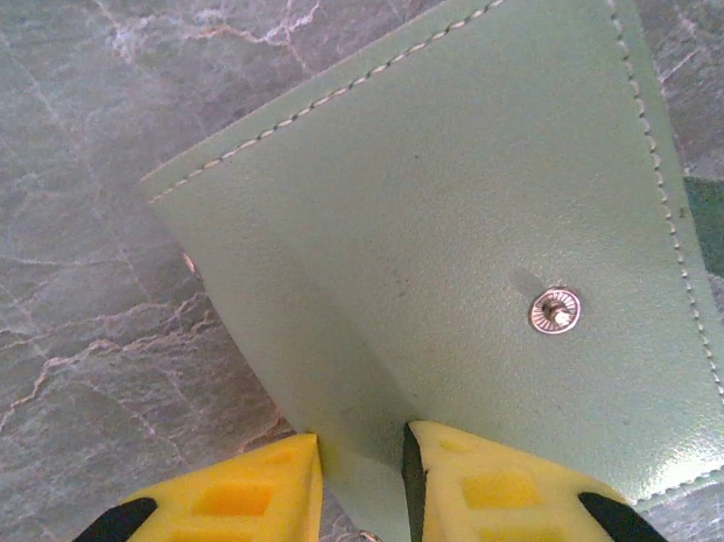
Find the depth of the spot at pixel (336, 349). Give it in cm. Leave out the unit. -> 8
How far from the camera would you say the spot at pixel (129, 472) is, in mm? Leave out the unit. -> 98
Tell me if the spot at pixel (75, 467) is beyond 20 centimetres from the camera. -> no
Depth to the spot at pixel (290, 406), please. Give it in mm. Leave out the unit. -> 86
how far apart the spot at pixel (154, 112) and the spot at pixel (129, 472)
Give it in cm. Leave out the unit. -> 7
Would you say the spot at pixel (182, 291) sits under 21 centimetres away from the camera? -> yes
